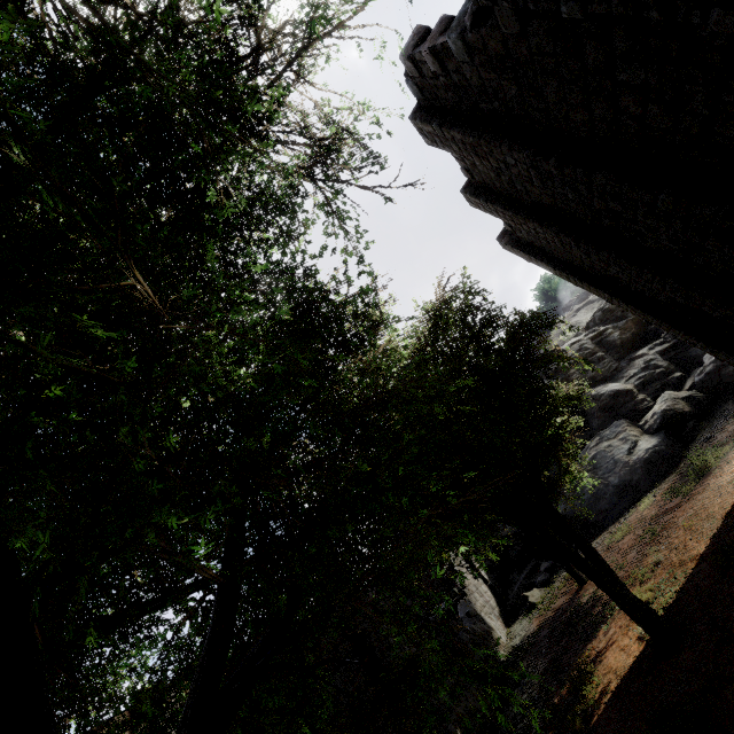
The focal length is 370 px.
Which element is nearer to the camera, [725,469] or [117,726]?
[117,726]

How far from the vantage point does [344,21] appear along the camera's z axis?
11.3 ft

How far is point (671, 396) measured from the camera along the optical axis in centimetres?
2064

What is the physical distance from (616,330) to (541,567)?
17.9m

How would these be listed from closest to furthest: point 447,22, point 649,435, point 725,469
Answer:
point 447,22 < point 725,469 < point 649,435

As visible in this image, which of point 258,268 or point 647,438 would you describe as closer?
point 258,268

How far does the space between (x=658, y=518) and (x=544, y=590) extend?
24.8 ft

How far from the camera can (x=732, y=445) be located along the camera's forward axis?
1445cm

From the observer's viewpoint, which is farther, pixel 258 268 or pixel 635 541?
pixel 635 541

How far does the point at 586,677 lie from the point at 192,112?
47.4 feet

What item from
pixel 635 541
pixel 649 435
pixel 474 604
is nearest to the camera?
pixel 635 541

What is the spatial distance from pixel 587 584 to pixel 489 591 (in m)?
8.48

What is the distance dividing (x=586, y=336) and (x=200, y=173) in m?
32.4

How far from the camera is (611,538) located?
17531 mm

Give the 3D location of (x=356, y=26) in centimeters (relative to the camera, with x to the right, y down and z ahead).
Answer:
(-10, -319, 344)

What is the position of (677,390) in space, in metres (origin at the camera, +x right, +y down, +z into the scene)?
(19.07, 1.45, 22.56)

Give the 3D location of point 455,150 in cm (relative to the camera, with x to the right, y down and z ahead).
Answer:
(261, -634, 1076)

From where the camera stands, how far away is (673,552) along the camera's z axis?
11500 mm

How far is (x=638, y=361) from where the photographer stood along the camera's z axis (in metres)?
25.2

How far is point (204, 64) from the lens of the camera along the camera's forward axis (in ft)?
8.80

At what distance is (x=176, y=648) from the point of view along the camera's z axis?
4.07 m

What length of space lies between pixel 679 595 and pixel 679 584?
1.48 feet

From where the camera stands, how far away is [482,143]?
9328 millimetres
